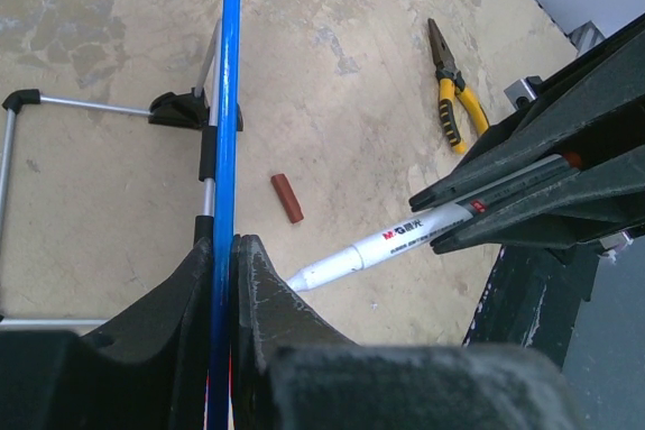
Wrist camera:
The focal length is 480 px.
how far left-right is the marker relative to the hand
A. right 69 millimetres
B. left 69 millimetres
A. right 69 millimetres
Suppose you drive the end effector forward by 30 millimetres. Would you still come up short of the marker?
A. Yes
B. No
B. No
